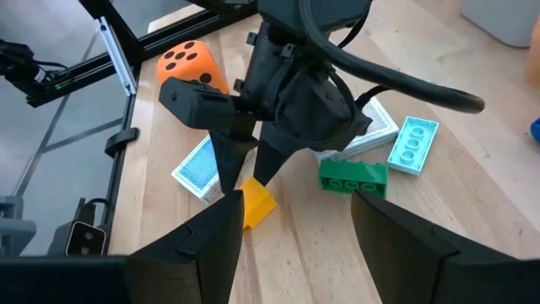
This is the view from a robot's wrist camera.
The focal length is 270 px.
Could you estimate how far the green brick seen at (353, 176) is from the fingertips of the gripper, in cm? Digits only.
16.2
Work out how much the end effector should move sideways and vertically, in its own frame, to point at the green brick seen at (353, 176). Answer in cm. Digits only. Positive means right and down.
(6.7, 5.5)
